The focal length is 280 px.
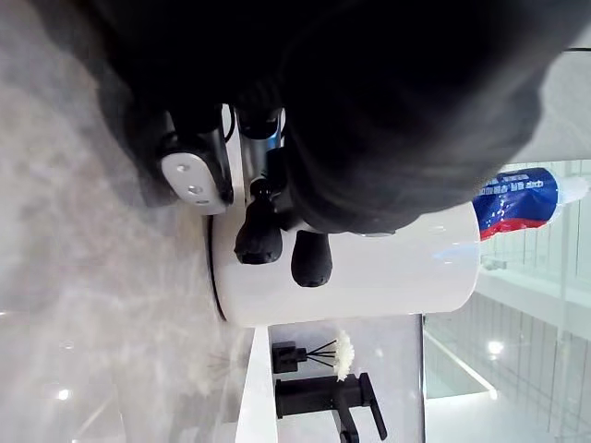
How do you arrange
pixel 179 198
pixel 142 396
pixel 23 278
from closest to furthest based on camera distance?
pixel 23 278, pixel 142 396, pixel 179 198

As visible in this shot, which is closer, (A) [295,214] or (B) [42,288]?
(B) [42,288]

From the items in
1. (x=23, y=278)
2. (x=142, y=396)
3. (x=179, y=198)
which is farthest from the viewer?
(x=179, y=198)

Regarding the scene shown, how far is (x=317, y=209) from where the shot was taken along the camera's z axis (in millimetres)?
72

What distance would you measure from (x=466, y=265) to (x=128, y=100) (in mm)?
136

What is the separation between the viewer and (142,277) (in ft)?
0.212

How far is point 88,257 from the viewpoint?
0.154ft

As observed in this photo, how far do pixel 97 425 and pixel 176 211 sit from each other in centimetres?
5.6

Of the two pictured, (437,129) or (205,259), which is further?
(205,259)

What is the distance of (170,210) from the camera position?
8.3 cm

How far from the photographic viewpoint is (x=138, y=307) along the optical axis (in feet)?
0.205

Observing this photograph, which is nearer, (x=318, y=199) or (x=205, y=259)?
(x=318, y=199)

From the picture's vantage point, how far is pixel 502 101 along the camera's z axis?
0.156ft

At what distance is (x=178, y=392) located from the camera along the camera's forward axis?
0.081 m

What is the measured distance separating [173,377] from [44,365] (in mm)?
44

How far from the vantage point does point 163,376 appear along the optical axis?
7.3cm

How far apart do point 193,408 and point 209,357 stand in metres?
0.020

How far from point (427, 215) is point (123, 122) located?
0.113 metres

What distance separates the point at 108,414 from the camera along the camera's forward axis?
5.1 centimetres

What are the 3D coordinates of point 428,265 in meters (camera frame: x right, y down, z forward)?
(0.055, 0.016, 0.125)

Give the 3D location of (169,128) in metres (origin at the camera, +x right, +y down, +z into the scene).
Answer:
(-0.040, -0.030, 0.083)

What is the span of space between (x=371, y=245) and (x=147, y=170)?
89 millimetres

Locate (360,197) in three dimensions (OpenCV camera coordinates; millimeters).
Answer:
(12, -7, 61)
